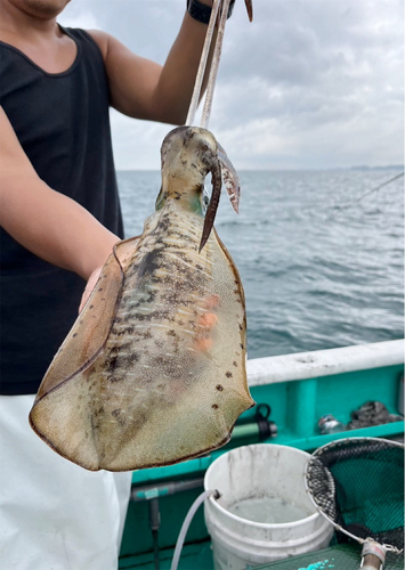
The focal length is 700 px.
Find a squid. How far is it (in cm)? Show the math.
Pixel: (156, 332)
Opposite edges: (112, 469), (211, 133)
Size in pixels = √((211 - 112)² + (469 - 133)²) = 350 px
Actual size ≈ 37.0 cm
Depth = focal length · actual size / size in pixels = 700 · 37.0 / 350 = 74.0 cm
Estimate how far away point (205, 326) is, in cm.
75.4
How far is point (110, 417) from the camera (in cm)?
72.4
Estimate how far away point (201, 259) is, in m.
0.790
